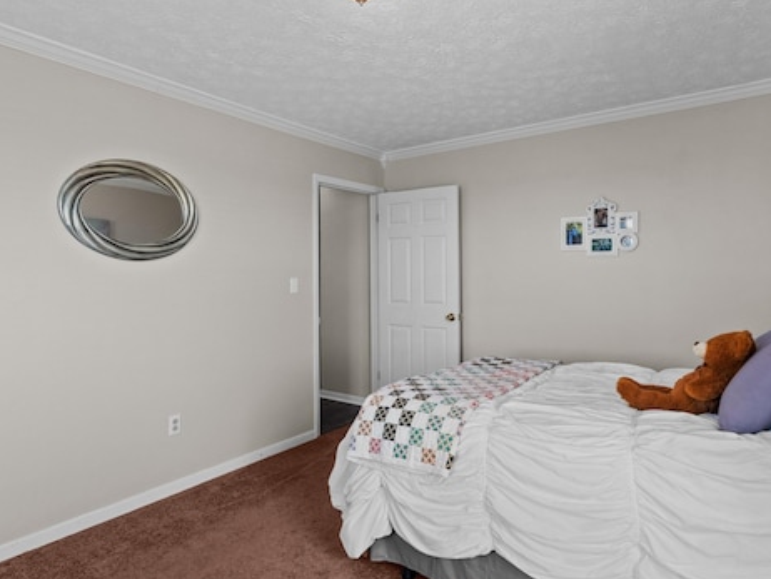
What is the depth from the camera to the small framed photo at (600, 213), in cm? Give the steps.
Opposite edges: (602, 197), (602, 232)
Actual size parallel to the image plane ~ 25.1 cm
Size in the image = 232 - 197 = 35 px
Focal length ~ 510 px
Distance = focal length * actual size / size in the image = 510 * 25.1 / 35 = 365.7 cm
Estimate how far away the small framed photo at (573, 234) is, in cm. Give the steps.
Opposite edges: (573, 217), (573, 250)
Actual size parallel to the image plane ~ 24.8 cm
Size in the image = 250 - 217 = 33 px
Distance = focal length * actual size / size in the image = 510 * 24.8 / 33 = 383.3 cm
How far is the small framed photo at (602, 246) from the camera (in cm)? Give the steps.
Opposite edges: (586, 245), (618, 245)
Actual size parallel to the image plane ~ 22.7 cm
Size in the image = 618 - 586 = 32 px
Distance = focal length * actual size / size in the image = 510 * 22.7 / 32 = 361.8 cm
